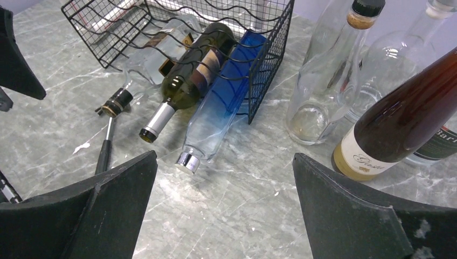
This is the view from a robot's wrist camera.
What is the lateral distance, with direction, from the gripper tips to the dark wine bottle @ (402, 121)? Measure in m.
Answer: right 0.192 m
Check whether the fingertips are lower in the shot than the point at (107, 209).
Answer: no
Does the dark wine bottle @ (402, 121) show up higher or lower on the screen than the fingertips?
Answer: higher
